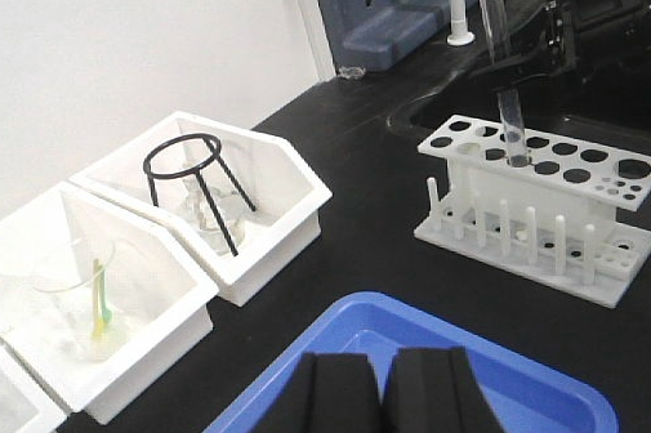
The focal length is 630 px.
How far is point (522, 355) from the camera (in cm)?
54.2
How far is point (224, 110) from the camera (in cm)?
89.5
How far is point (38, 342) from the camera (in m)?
0.637
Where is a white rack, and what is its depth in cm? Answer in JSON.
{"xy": [540, 222], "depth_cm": 59.4}
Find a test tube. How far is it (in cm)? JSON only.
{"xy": [494, 16], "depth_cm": 49.0}
